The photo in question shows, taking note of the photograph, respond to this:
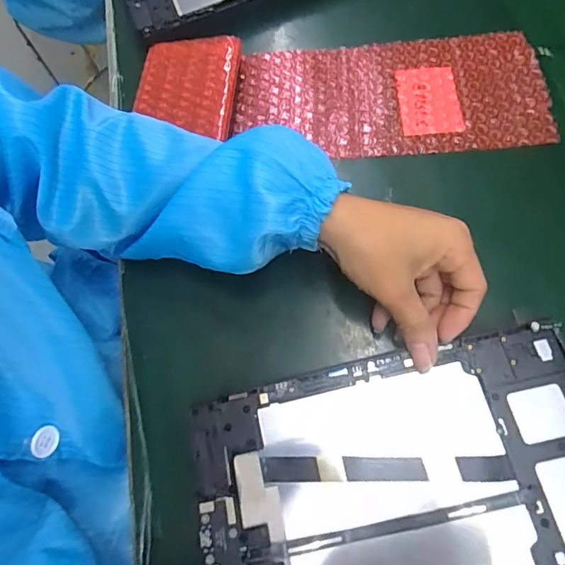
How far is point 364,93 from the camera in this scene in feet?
1.290

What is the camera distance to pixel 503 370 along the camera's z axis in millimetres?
296

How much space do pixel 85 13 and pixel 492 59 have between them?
2.493 ft

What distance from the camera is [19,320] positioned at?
0.278 m

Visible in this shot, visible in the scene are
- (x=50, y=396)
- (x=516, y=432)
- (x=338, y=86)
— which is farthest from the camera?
(x=338, y=86)

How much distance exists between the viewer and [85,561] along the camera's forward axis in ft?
1.018

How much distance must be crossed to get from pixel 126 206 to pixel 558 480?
1.007 feet

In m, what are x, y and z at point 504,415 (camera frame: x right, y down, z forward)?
(0.131, 0.077, 0.289)

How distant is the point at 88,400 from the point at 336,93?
313 mm

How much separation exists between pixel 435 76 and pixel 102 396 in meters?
0.367

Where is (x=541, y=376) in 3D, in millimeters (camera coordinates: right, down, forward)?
(156, 55, 293)

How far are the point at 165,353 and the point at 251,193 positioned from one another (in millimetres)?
145

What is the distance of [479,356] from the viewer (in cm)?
29.9

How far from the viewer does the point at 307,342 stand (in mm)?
342

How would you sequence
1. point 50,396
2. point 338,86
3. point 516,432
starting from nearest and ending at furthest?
point 516,432 < point 50,396 < point 338,86

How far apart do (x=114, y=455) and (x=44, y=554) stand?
0.075 m

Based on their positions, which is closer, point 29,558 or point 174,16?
point 29,558

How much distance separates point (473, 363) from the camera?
0.981 ft

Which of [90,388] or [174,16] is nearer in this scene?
[90,388]

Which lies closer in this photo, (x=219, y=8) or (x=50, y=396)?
(x=50, y=396)

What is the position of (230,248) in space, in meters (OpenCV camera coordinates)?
(-0.033, -0.023, 0.297)

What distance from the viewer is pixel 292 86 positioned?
1.314 feet

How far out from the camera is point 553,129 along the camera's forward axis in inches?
14.17
